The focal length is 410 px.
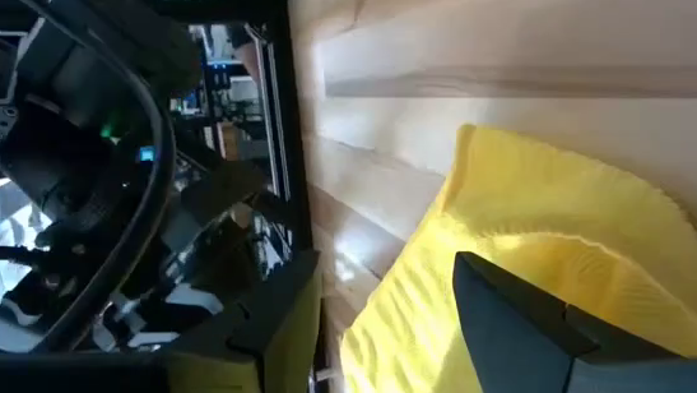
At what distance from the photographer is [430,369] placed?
24.5 centimetres

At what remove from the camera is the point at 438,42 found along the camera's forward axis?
18.8 centimetres

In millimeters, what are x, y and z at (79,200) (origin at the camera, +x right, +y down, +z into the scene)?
(-139, 2, 215)

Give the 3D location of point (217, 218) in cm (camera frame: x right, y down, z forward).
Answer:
(-6.7, 1.1, 21.1)

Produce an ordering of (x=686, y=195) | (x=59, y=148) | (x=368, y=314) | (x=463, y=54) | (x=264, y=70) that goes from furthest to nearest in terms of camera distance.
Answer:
(x=264, y=70), (x=368, y=314), (x=59, y=148), (x=463, y=54), (x=686, y=195)

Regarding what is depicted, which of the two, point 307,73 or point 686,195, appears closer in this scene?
point 686,195

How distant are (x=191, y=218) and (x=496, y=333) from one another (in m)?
0.158

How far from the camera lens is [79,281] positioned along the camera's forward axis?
0.702 ft

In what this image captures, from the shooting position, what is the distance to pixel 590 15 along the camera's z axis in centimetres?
11.8

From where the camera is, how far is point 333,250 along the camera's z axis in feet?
1.318

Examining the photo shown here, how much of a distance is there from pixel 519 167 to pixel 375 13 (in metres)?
0.147

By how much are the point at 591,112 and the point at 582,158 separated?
15mm

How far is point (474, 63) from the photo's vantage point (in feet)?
0.551

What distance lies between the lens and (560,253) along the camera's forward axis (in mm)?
131

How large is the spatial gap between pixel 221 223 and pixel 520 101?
167 millimetres

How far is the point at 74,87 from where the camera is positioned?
0.194 meters

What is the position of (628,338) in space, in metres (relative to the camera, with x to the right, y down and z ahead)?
(0.043, 0.022, 0.062)

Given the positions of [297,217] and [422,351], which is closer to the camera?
[422,351]

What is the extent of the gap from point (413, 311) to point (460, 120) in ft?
0.419

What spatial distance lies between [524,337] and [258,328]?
1.79 inches

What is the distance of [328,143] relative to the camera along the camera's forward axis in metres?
0.358

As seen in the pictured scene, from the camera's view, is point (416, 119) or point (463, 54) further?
point (416, 119)

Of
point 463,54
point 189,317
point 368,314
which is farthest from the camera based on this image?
point 368,314
